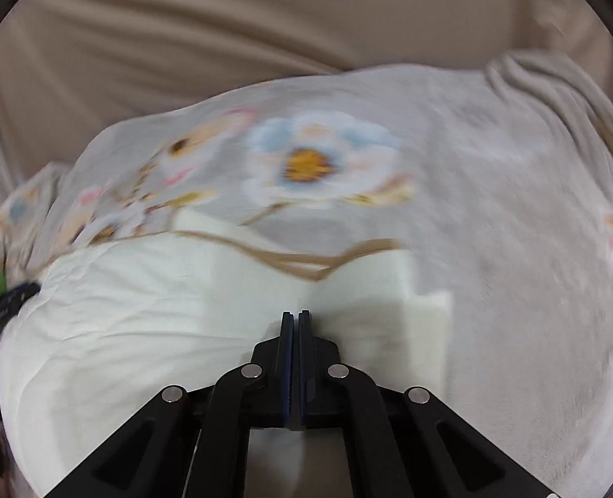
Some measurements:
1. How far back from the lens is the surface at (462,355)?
4.5 in or so.
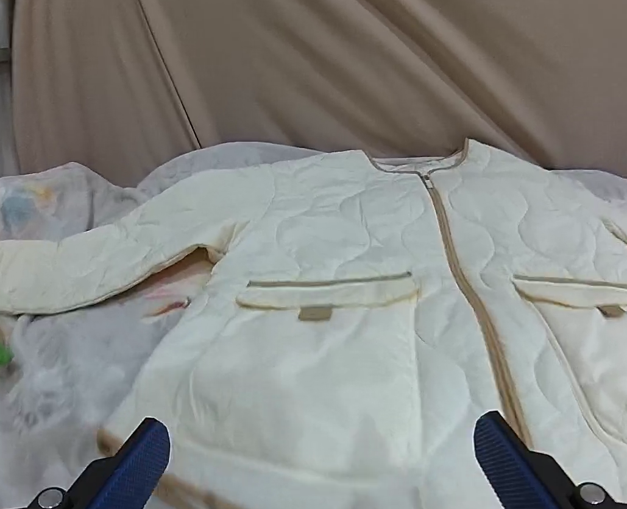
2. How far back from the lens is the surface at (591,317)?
9.9 in or so.
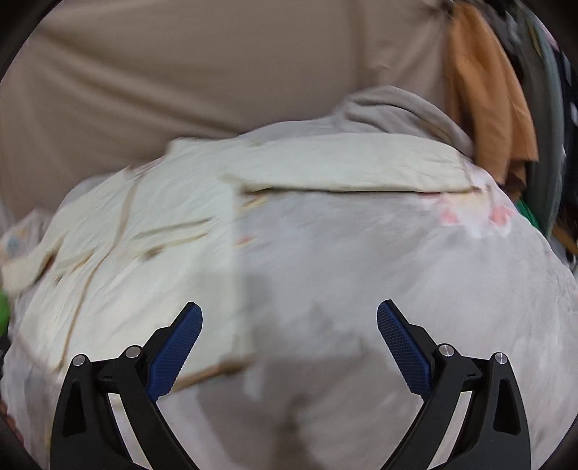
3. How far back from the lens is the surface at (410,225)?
9.7 in or so.
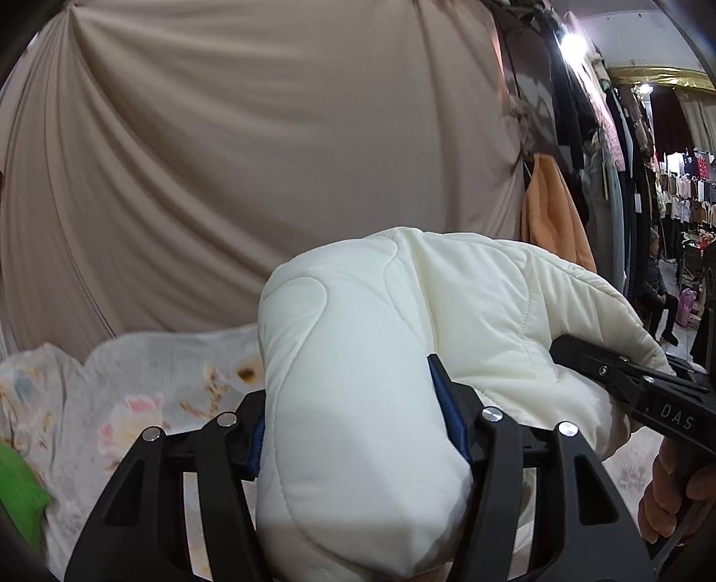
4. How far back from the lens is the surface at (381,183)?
25.7 in or so.
